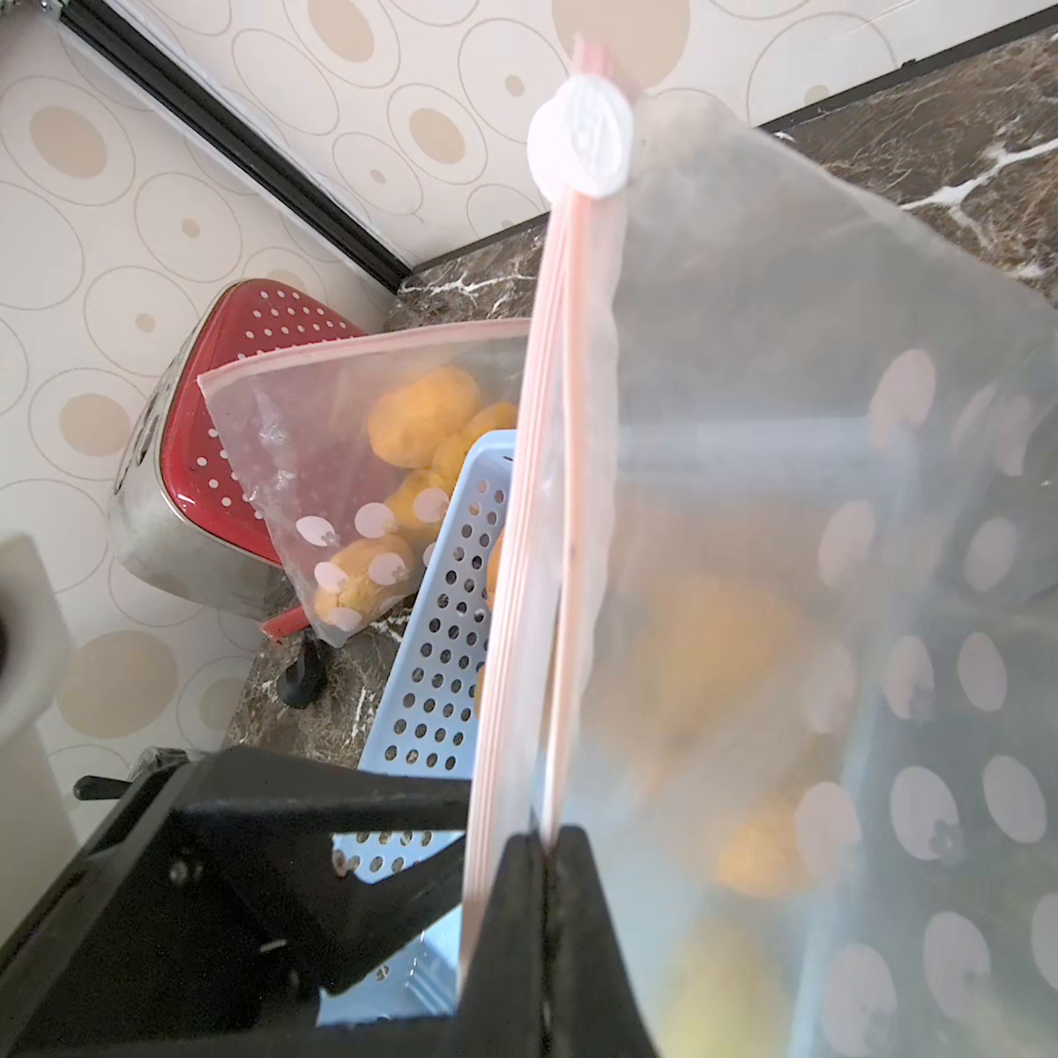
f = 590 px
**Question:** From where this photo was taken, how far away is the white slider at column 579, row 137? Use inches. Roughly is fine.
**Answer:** Its depth is about 4 inches.

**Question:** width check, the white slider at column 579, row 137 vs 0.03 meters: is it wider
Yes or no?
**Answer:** no

